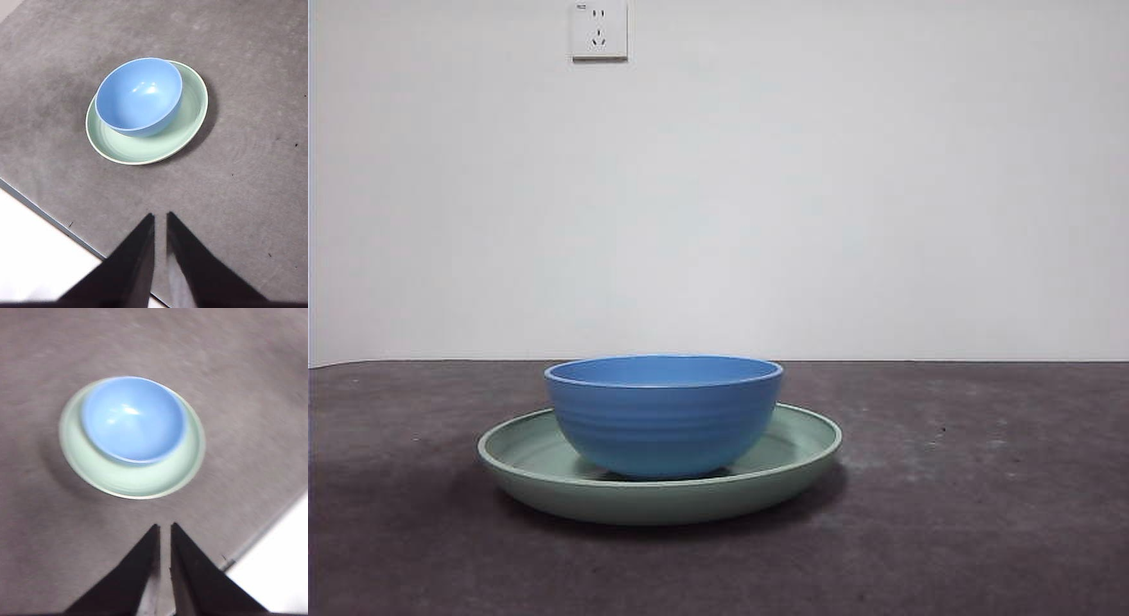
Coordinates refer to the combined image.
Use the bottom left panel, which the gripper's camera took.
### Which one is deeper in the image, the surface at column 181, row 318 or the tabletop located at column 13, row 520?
Farther: the surface at column 181, row 318

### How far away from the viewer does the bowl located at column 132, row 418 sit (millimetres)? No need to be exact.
I'd say 444 mm.

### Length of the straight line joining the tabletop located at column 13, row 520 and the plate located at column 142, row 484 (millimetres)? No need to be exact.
Somewhere around 162 mm.

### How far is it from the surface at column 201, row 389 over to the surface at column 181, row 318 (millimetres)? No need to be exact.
Estimated: 176 mm.

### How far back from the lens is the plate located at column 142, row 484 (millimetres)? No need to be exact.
Maybe 400 mm.

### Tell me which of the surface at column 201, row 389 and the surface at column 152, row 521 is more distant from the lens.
Looks like the surface at column 201, row 389.

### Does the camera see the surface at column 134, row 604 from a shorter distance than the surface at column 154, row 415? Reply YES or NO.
YES

